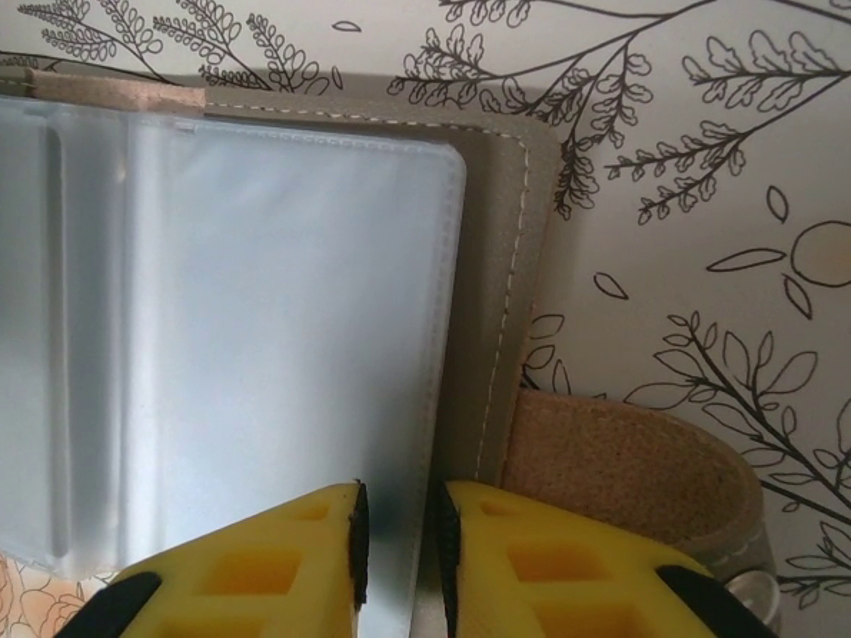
1. Say whether the tan strap seen at (622, 474) is less than 67 millimetres from the pincer tips.
1: No
2: Yes
2
